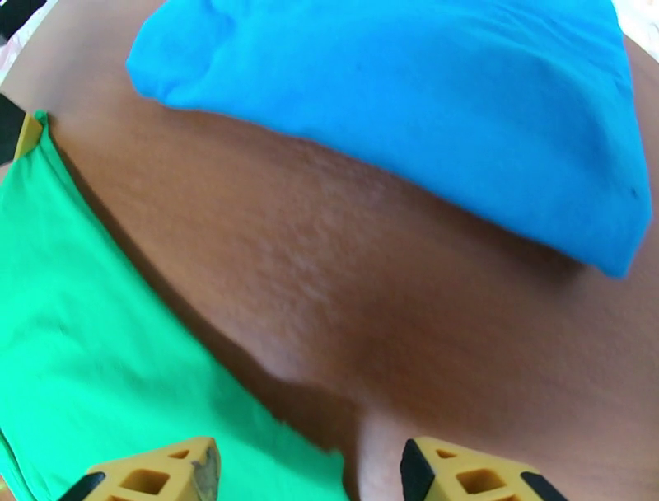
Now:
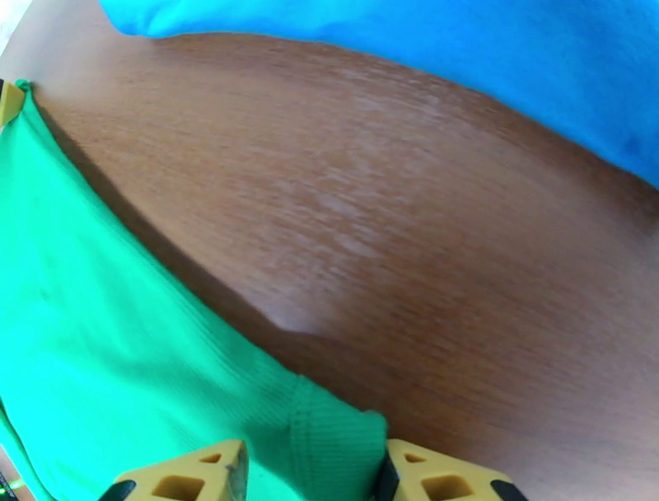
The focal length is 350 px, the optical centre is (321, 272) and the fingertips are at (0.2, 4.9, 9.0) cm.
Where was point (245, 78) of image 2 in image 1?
[240, 156]
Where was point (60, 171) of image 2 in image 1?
[76, 210]
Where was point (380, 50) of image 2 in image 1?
[346, 149]
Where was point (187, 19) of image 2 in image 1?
[201, 100]
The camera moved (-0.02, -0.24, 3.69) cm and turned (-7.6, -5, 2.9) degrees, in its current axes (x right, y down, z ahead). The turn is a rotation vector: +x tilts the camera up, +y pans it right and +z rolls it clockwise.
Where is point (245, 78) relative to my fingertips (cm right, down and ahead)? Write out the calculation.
In image 1: (240, 156)
Lens distortion: too large to triangulate
Depth: about 10.1 cm
Right of the camera: about -2.6 cm
Down from the camera: about -6.5 cm
Offset = (right, down, depth) - fingertips = (-2.6, -6.5, 10.1) - (0.2, 4.9, 9.0) = (-2.8, -11.4, 1.1) cm
Would closing now pinch that exact spot? no
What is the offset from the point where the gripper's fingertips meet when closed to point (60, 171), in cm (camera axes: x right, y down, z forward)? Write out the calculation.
In image 1: (76, 210)
Lens distortion: too large to triangulate
Depth: about 12.1 cm
Right of the camera: about -12.3 cm
Down from the camera: about -4.8 cm
Offset = (right, down, depth) - fingertips = (-12.3, -4.8, 12.1) - (0.2, 4.9, 9.0) = (-12.5, -9.7, 3.1) cm
Would closing now pinch that exact spot? no
